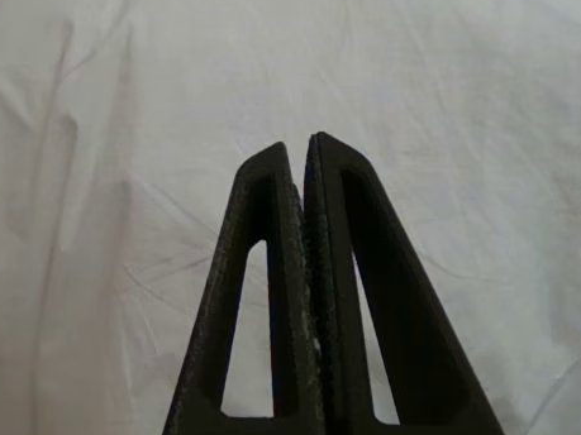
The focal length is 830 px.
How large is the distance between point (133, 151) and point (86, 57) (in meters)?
0.07

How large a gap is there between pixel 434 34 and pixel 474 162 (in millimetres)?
79

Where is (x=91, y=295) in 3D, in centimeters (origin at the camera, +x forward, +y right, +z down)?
(50.8, -12.5, 4.8)

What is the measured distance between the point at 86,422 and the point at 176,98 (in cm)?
22.1

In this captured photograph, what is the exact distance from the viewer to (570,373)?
0.50 metres

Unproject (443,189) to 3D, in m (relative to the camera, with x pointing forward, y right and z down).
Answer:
(0.484, 0.088, -0.017)

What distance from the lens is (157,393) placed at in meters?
0.50

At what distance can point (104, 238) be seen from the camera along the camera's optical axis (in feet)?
1.63

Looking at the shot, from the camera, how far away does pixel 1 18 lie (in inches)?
20.89

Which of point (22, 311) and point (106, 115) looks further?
point (22, 311)

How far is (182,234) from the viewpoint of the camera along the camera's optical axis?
1.577ft

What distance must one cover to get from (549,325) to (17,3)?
396 millimetres

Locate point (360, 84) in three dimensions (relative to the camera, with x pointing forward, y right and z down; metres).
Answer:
(0.487, 0.040, -0.079)

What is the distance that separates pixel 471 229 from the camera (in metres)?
0.48

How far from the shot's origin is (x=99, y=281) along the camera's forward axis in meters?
0.50

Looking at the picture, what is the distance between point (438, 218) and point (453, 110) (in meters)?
0.06

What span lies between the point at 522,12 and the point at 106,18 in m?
0.25

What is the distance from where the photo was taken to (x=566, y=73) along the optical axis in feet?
1.57

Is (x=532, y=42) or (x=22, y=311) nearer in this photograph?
(x=532, y=42)

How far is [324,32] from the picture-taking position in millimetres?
493
